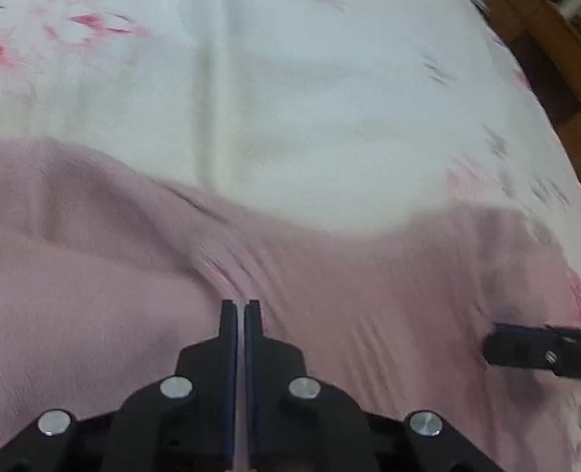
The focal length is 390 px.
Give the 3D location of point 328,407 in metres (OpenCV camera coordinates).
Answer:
(0.009, 0.036, 0.076)

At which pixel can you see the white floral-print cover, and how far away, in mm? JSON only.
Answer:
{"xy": [213, 12], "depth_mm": 238}

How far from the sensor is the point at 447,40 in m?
0.456

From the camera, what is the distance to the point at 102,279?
13.5 centimetres

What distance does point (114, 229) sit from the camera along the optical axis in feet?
0.477

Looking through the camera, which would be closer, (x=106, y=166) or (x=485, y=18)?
(x=106, y=166)

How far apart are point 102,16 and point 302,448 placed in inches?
9.36

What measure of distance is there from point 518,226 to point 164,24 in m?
0.311

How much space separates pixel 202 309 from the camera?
0.147 meters

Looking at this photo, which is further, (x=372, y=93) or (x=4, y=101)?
(x=372, y=93)

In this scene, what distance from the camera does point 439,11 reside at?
525 millimetres

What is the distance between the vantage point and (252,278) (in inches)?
6.33

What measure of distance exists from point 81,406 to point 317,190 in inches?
6.41

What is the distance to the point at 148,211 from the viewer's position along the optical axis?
0.152 meters

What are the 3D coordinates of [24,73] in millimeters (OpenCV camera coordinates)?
(-128, -80, 145)

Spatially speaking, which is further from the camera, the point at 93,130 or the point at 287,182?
the point at 287,182

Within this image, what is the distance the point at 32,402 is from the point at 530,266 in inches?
13.39

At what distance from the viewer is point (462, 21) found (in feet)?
1.913
